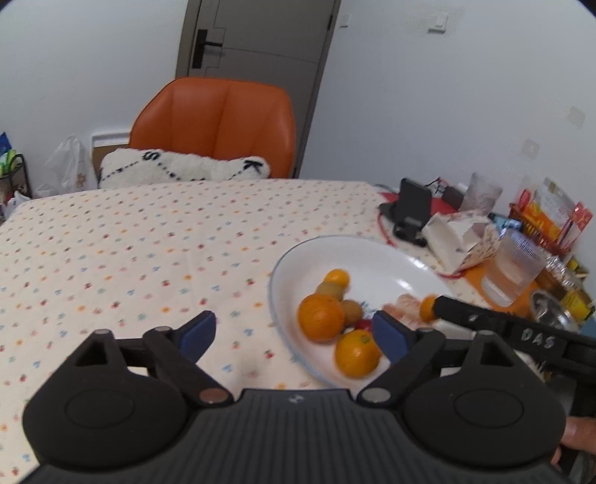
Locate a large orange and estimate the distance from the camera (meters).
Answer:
(321, 318), 0.217 meters

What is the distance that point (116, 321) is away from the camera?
0.206m

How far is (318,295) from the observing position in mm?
233

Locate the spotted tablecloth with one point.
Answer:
(148,253)

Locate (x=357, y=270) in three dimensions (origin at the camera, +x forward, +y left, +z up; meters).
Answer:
(0.312, -0.071, -0.024)

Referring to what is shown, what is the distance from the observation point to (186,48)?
44.12 inches

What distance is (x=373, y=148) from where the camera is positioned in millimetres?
1230

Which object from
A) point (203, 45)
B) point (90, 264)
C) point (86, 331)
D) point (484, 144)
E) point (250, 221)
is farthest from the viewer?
point (203, 45)

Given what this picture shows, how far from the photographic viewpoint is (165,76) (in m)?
1.188

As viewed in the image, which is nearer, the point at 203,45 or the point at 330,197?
the point at 330,197

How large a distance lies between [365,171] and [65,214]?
1252mm

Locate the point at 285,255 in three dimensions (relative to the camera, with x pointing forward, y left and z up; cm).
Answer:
(26.8, 1.0, -0.6)

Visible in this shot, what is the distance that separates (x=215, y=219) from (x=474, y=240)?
372mm

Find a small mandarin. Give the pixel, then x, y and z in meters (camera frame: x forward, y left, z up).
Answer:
(336,278), at (0.278, -0.041, -0.030)

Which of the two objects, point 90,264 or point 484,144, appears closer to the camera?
point 90,264

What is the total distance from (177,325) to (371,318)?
18.6 centimetres

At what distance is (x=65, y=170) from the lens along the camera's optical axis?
3.365 feet

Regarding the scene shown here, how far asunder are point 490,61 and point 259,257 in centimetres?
98.9

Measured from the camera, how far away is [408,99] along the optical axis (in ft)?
3.210

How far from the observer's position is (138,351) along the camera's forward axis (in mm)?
84
